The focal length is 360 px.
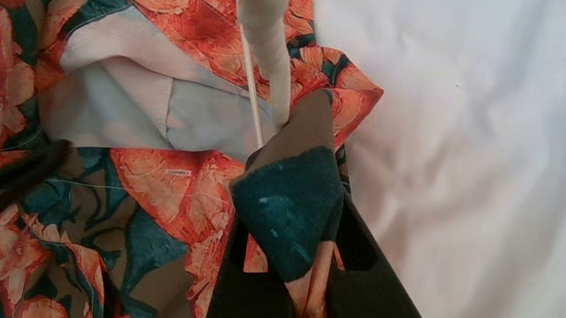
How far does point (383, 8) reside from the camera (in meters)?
0.23

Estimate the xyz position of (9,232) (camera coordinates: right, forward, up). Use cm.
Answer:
(-21.0, 26.2, -5.6)

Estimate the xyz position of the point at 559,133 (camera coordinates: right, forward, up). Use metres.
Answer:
(0.144, 0.199, 0.013)

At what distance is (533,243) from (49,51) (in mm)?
310

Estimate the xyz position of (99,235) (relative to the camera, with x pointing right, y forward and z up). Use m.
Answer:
(-0.117, 0.222, -0.049)

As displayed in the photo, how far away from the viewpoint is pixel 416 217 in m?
0.21

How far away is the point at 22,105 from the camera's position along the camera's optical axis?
237 mm

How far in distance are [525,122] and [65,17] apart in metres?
0.28

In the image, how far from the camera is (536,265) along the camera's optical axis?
19.4cm

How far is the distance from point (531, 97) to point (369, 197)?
100mm

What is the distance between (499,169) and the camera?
202mm

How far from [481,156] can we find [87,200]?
0.24 meters

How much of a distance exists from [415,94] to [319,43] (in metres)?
0.07

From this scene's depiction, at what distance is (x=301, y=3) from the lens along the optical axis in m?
0.23

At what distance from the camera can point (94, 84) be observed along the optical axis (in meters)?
0.24

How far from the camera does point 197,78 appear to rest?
23.2cm

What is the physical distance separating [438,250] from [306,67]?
0.13 metres

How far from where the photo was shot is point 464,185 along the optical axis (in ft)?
0.67
